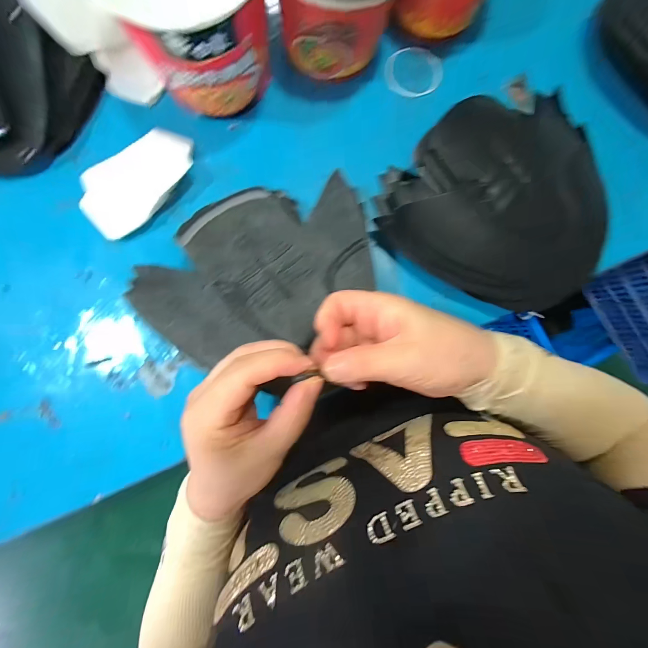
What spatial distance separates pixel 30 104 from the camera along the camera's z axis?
0.808 ft

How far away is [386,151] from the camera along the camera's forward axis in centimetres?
33.2

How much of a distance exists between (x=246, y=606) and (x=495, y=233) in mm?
348

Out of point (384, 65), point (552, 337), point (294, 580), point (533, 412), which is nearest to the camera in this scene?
point (294, 580)

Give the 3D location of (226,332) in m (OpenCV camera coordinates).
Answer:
(-0.082, 0.007, 0.244)

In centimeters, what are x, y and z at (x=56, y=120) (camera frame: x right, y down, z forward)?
(-23.8, -18.1, 26.0)

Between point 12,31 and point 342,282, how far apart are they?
0.356 m

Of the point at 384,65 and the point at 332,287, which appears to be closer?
the point at 332,287

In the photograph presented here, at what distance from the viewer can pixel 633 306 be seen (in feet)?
2.192

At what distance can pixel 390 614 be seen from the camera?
0.144 meters

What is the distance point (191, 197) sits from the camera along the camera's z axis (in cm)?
28.7

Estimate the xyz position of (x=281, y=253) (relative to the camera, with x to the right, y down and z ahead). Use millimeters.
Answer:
(-37, -61, 255)

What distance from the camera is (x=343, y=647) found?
0.143 m

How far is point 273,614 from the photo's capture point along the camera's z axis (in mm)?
163

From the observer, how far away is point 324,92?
12.18 inches

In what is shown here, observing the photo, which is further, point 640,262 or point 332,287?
point 640,262

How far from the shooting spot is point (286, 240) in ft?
0.842

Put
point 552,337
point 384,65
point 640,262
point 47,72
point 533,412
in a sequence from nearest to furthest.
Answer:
point 533,412 → point 47,72 → point 384,65 → point 640,262 → point 552,337

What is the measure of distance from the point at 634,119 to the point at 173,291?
0.524 m

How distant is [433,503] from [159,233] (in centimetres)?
31.1

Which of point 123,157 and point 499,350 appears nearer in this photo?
point 499,350

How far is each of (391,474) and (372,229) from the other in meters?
0.214

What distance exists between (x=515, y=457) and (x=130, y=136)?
0.422 m
